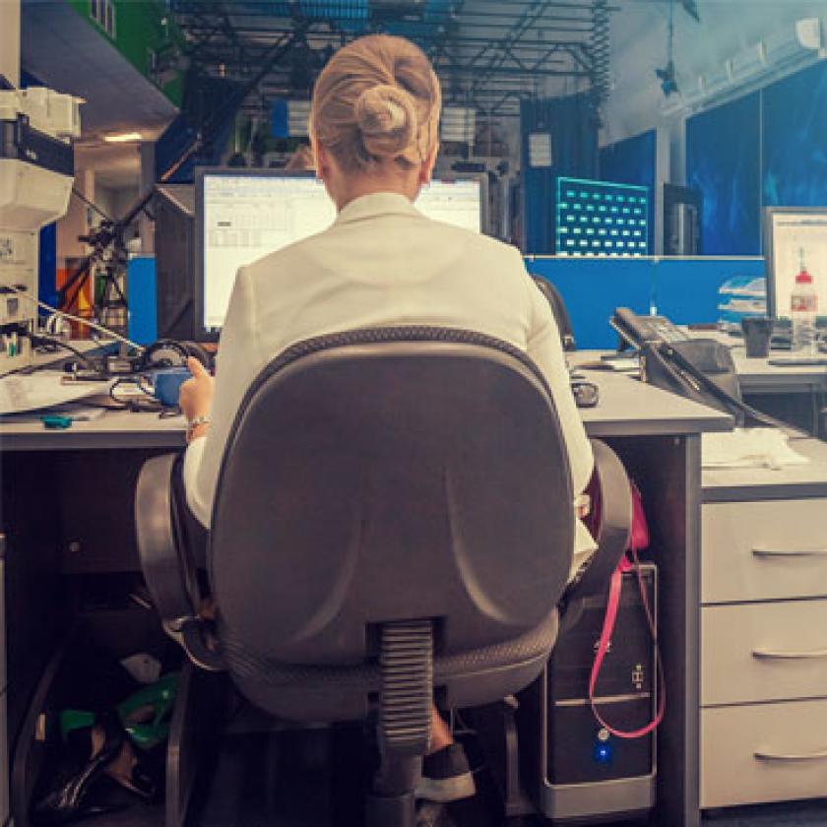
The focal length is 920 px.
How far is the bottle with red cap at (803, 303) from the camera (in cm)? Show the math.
Edge pixels: (803, 250), (802, 354)
Physical size across the view ≈ 28.8 cm
Apparent size = √((803 − 802)² + (354 − 250)²) = 104 px
Distance = focal length × physical size ÷ apparent size = 920 × 28.8 ÷ 104 = 254.8 cm
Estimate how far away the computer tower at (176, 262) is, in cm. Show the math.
Edge pixels: (174, 184), (173, 339)
Physical size across the view ≈ 34.9 cm
Apparent size = √((174 − 173)² + (339 − 184)²) = 155 px
Distance = focal length × physical size ÷ apparent size = 920 × 34.9 ÷ 155 = 207.1 cm
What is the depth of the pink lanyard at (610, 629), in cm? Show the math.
Edge pixels: (633, 549), (633, 739)
Physical size across the view ≈ 32.9 cm
Apparent size = 739 − 549 = 190 px
Distance = focal length × physical size ÷ apparent size = 920 × 32.9 ÷ 190 = 159.3 cm
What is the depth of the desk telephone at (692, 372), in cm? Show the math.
Edge pixels: (615, 309), (781, 424)
Physical size across the view ≈ 42.9 cm
Apparent size = √((781 − 615)² + (424 − 309)²) = 202 px
Distance = focal length × physical size ÷ apparent size = 920 × 42.9 ÷ 202 = 195.4 cm
